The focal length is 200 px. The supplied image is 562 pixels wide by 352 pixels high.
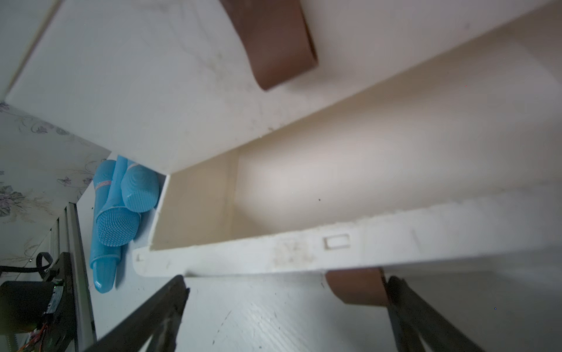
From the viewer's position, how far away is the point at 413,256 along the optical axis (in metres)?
0.06

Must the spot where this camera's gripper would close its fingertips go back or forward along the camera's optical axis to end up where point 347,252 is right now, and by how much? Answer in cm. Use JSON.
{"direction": "back", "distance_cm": 2.2}

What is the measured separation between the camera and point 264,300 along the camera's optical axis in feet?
0.49

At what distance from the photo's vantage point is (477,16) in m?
0.07

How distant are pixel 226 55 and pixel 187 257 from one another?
10.1cm

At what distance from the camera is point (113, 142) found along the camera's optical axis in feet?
0.41

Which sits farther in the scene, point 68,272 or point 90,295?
point 68,272

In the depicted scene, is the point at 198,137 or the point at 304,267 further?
the point at 198,137

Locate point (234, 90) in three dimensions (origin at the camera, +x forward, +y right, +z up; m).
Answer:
(0.097, -0.024, 0.039)

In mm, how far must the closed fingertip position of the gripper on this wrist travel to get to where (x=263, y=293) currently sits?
67

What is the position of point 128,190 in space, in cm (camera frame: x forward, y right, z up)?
(24.9, -19.6, -1.9)

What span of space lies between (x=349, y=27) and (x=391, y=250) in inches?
3.00

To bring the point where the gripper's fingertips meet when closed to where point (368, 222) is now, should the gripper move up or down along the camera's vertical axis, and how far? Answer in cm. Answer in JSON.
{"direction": "up", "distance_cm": 3.4}

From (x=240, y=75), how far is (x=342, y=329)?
5.60 inches

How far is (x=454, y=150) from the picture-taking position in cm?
11.9

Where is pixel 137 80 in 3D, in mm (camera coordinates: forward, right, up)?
(94, -70, 42)

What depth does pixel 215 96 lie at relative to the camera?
100 millimetres

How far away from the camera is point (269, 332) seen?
0.14 m

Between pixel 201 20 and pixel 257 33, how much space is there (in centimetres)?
2.3

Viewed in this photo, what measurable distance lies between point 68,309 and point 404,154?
461 millimetres

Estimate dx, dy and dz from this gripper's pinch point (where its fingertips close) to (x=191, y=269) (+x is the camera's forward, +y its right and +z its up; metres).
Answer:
(0.014, -0.051, 0.002)

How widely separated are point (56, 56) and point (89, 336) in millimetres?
316

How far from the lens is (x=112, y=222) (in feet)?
0.81

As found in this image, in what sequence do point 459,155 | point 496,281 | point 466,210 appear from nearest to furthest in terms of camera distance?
point 466,210
point 496,281
point 459,155

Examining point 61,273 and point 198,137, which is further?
point 61,273

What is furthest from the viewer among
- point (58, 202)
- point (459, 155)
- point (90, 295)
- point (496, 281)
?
point (58, 202)

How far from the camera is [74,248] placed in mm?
377
